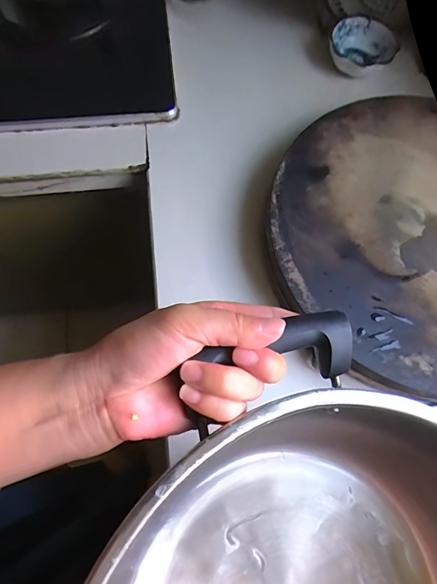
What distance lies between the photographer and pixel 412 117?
0.497 metres

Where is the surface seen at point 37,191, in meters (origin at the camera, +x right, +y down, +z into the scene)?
(-0.260, -0.145, 0.541)

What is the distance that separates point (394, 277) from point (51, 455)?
381mm

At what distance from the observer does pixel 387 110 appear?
0.494m

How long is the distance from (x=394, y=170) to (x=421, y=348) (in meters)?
0.223

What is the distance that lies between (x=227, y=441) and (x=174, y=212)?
22.08 inches

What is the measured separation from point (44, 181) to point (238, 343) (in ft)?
1.452

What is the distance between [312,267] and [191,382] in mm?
270

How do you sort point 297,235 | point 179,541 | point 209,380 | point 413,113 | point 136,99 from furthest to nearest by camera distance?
point 136,99 > point 413,113 > point 297,235 > point 179,541 > point 209,380

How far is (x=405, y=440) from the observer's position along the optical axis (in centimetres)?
30.3

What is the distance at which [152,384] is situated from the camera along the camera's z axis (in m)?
0.203

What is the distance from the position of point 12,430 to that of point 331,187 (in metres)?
0.406

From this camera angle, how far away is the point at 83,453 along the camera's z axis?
0.687 feet

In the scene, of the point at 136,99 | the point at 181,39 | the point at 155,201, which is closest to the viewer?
the point at 181,39

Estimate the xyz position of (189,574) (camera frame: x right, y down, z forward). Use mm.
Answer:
(-22, 213, 287)

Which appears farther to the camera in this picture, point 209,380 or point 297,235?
point 297,235

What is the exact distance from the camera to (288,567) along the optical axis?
305 millimetres

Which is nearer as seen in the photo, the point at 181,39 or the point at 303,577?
the point at 303,577

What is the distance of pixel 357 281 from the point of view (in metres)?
0.419

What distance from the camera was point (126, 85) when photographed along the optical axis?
79.4 cm

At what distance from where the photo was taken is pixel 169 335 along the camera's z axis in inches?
7.54

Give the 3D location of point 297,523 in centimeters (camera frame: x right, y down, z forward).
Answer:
(6.5, 19.1, 31.3)

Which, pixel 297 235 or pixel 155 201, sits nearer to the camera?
pixel 297 235
